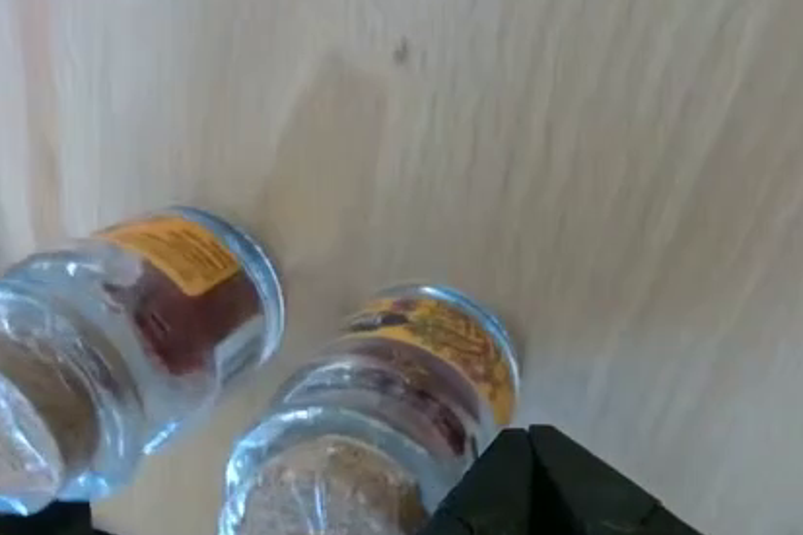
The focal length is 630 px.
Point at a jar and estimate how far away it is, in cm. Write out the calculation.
Position in the image: (70, 358)
Edges: (46, 254), (133, 468)
Size in pixels = sqrt((133 - 46)^2 + (468 - 254)^2) = 231 px
True size: about 3.9 cm
Depth = focal length * true size / size in pixels = 630 * 3.9 / 231 = 10.6 cm
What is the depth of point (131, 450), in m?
0.105
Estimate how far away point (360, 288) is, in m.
0.135
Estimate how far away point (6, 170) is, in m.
0.196
